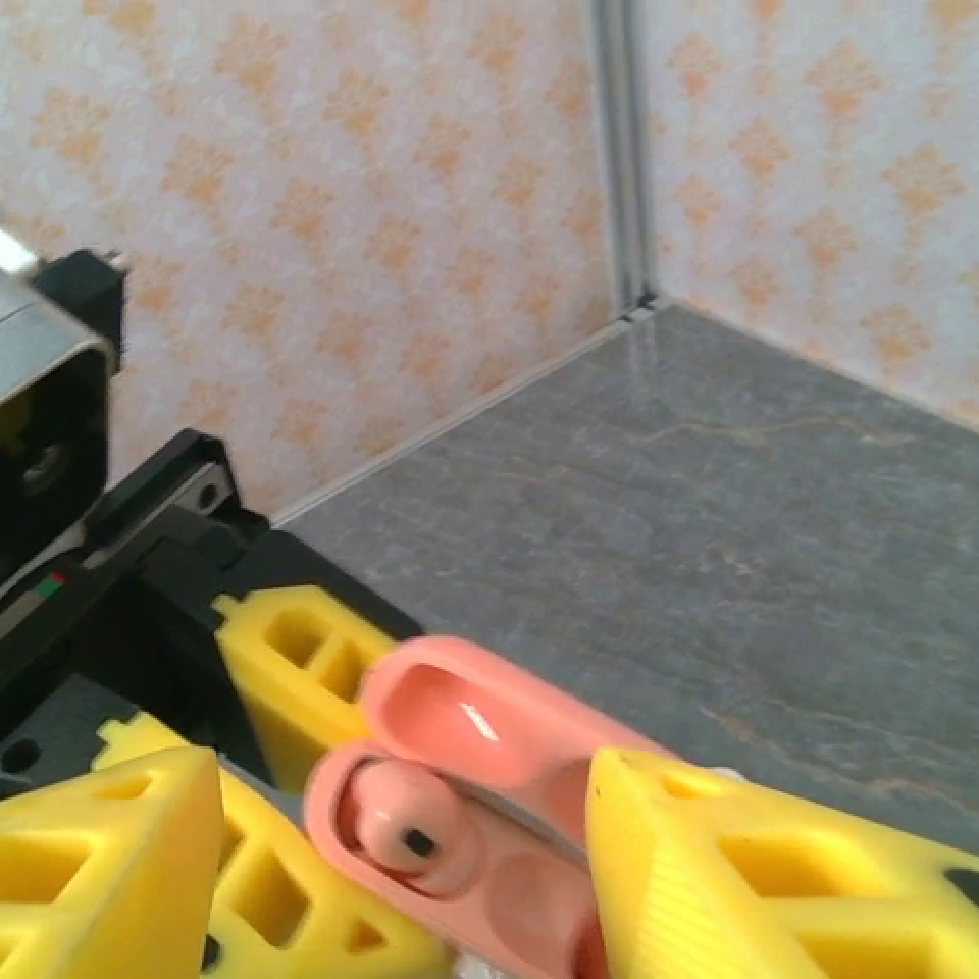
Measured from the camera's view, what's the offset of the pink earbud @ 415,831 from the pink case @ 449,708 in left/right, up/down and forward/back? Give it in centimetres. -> left: 0.6; down: 1.5; back: 1.1
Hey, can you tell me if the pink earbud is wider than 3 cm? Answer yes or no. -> No.
